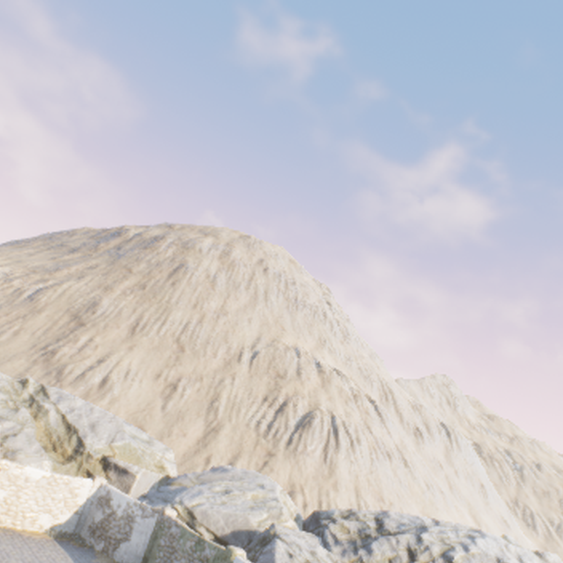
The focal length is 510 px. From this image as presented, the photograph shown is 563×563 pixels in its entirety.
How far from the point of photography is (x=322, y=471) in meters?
51.5

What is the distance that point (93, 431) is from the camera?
108ft

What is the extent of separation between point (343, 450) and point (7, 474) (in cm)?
3689

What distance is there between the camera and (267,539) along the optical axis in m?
23.7

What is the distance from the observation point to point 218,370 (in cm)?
6463

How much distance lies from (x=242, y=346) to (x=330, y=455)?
2290 centimetres

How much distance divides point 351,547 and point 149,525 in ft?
33.2

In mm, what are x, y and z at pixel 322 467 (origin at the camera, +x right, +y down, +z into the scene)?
(4317, 19554, 51865)

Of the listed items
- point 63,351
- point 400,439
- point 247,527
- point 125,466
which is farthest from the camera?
point 400,439

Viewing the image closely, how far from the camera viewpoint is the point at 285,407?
5924 centimetres

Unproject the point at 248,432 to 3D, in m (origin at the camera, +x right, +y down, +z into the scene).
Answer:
(-3.41, 16.52, 54.38)

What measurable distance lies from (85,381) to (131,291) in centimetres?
2293

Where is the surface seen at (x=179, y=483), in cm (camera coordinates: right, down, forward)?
(-631, 1287, 3184)

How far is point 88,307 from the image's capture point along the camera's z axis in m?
68.8

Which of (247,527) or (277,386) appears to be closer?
(247,527)

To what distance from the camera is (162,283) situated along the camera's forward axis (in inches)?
3104

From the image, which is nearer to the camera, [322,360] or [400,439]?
[400,439]

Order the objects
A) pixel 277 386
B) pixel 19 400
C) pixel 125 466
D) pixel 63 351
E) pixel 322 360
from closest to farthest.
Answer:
pixel 125 466 → pixel 19 400 → pixel 63 351 → pixel 277 386 → pixel 322 360

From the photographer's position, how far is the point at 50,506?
27.2 meters

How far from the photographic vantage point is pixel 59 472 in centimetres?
2971

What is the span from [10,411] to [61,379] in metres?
22.5

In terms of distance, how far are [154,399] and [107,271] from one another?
102 ft

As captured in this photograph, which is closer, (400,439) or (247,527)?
(247,527)
